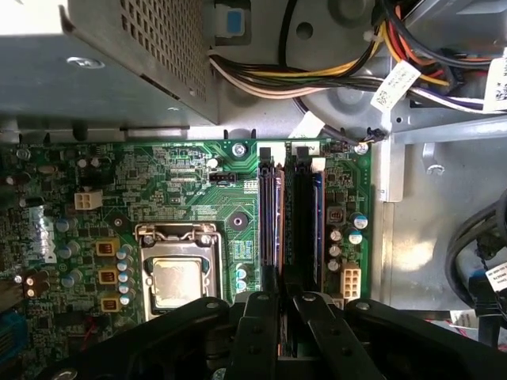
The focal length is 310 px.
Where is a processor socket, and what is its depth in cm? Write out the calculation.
Location: (180, 252)
Endpoints: (141, 272), (221, 263)
Apparent size = sqrt((221 - 141)^2 + (272 - 263)^2) = 81 px
Actual size: about 5.0 cm
Depth = focal length * actual size / apparent size = 310 * 5.0 / 81 = 19.1 cm
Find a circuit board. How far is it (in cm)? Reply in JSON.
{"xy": [99, 218], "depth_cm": 19.5}
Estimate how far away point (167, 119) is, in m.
0.153
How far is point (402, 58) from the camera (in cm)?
14.8
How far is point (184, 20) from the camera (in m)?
0.114
